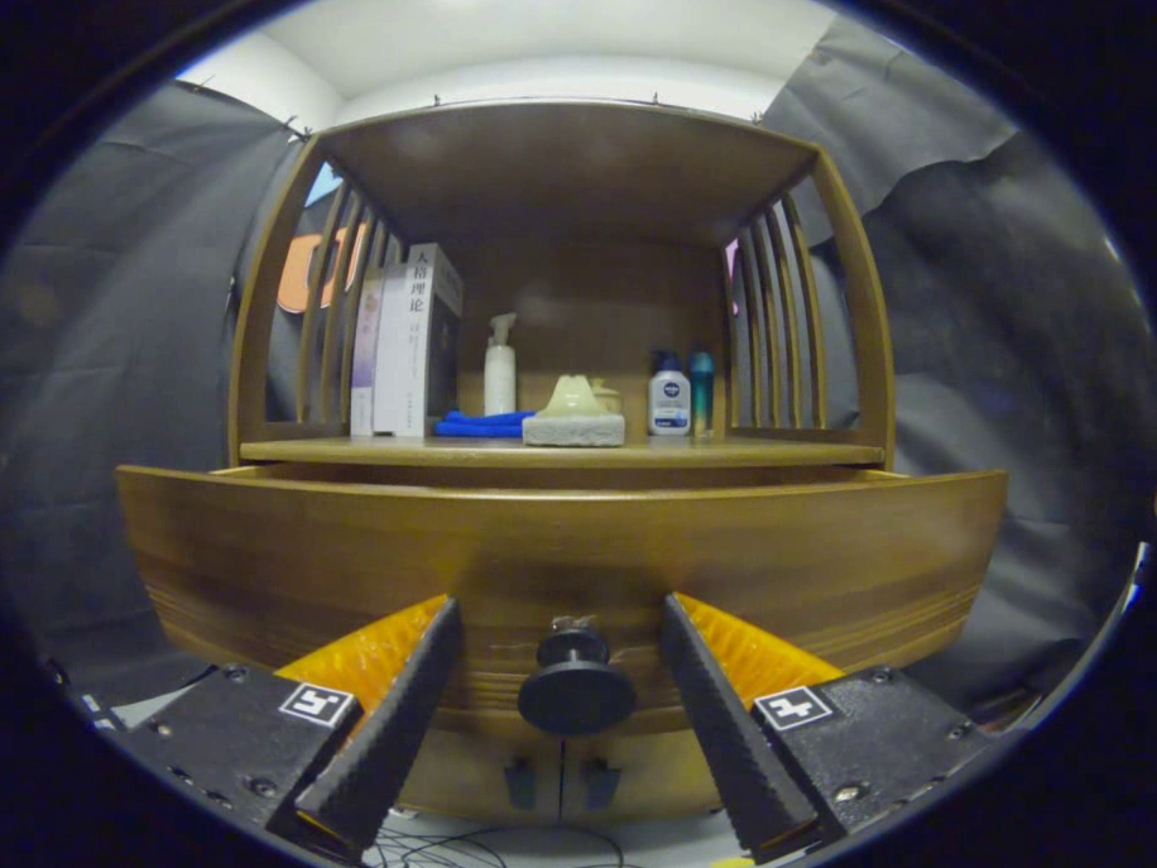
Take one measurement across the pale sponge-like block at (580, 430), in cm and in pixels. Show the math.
Physical size ≈ 6.9 cm
Endpoints: (523, 430), (624, 430)
Apparent size = 624 - 523 = 101 px
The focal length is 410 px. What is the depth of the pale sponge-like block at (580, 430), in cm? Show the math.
Distance = focal length · physical size / apparent size = 410 · 6.9 / 101 = 28.0 cm
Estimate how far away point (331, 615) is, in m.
0.15
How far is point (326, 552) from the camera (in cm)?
14.5
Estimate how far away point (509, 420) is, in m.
0.46
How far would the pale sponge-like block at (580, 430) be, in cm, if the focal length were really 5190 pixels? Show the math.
Distance = focal length · physical size / apparent size = 5190 · 6.9 / 101 = 354.6 cm
